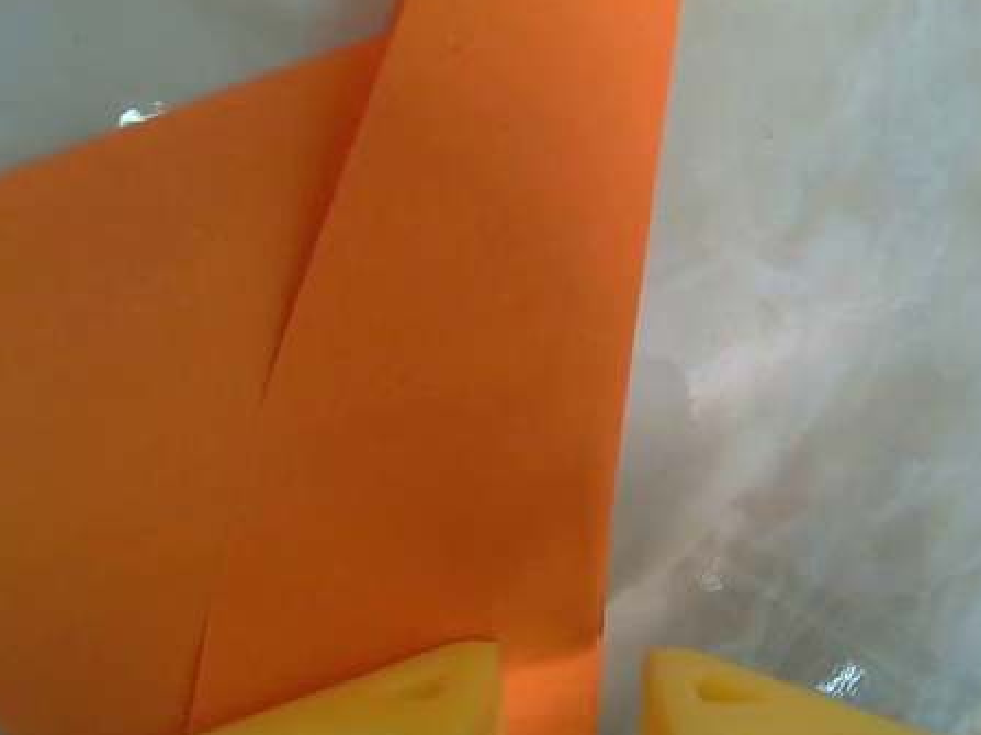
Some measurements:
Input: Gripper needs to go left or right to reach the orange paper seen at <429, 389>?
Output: Left, I think.
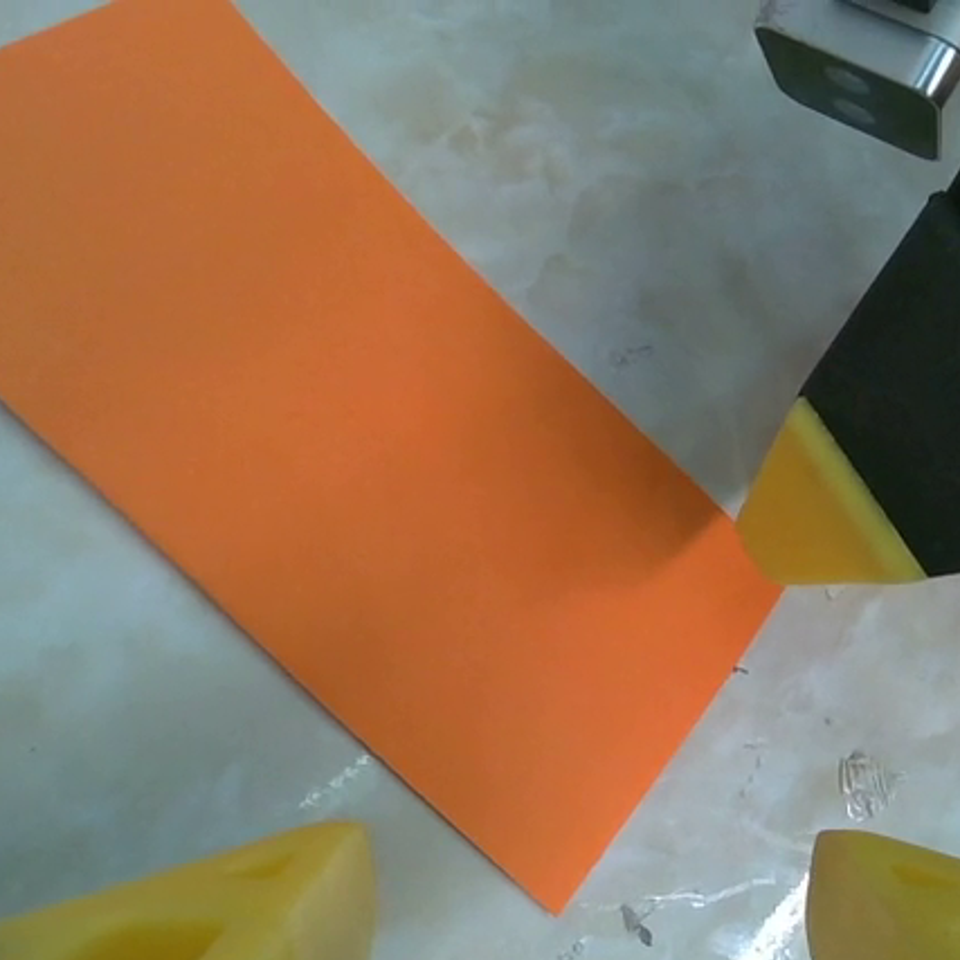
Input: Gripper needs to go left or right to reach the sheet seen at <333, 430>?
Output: Left, I think.
